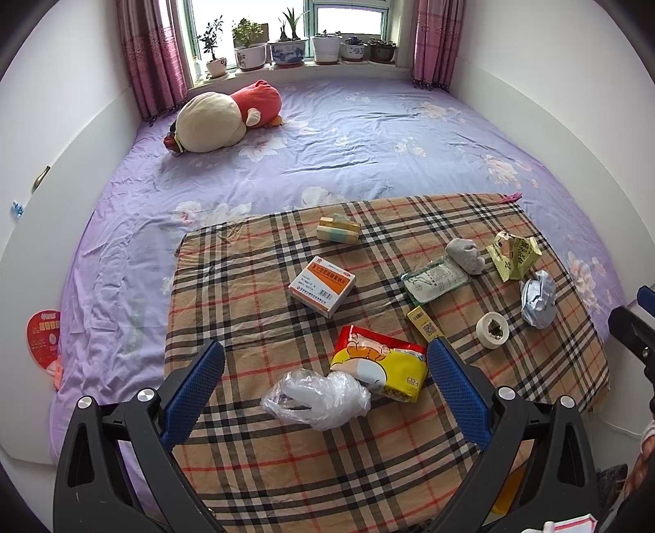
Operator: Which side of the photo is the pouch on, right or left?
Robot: right
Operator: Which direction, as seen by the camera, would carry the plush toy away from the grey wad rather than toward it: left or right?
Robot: left
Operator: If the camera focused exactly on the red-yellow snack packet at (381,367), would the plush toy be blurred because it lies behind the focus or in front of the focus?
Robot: behind the focus
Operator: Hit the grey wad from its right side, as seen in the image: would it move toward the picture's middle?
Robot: yes
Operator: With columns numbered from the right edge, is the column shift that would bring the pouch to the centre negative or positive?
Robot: positive
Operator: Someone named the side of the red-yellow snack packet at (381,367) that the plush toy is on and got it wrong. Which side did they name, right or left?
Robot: right
